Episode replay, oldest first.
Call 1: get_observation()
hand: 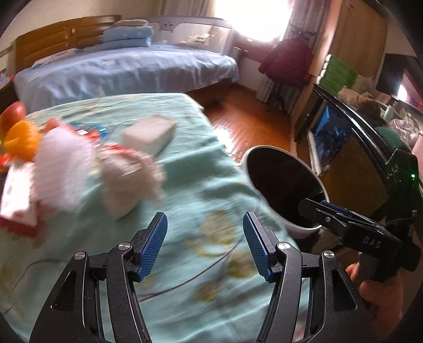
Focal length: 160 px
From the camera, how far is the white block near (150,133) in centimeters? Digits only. 19.5
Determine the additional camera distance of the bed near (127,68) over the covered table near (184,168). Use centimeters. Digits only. 27.1
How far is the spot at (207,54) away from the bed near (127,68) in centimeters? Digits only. 85.4
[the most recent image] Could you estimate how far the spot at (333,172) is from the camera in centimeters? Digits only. 44.3
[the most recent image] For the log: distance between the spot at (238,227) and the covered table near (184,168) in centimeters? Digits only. 9.3
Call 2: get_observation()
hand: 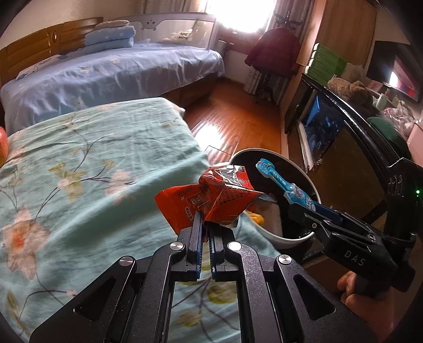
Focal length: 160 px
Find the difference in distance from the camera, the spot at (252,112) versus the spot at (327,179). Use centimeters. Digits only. 121.8
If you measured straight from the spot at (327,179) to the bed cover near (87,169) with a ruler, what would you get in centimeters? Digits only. 60.6
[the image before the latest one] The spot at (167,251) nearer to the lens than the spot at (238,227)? yes
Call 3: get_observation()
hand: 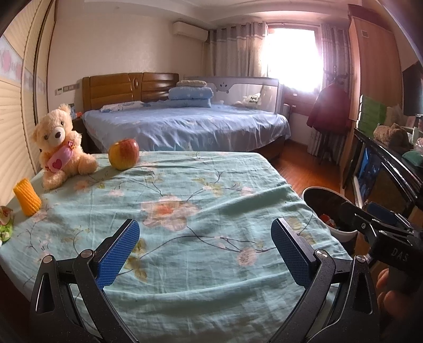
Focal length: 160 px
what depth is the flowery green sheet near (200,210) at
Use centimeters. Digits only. 28.8
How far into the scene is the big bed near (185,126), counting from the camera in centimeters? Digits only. 72.0
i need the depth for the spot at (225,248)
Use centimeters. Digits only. 21.7
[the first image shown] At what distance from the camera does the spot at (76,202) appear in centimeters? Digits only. 12.7
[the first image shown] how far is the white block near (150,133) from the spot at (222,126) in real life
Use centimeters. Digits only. 116.7
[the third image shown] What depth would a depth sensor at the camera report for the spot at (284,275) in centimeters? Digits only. 16.6
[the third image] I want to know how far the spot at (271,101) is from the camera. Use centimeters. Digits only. 178.1
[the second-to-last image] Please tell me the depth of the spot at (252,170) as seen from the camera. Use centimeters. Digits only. 33.8
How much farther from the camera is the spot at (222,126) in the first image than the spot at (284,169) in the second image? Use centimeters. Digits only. 95.8
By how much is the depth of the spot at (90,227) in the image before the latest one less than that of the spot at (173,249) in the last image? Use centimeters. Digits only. 7.7
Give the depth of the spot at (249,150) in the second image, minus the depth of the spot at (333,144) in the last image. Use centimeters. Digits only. -152.6
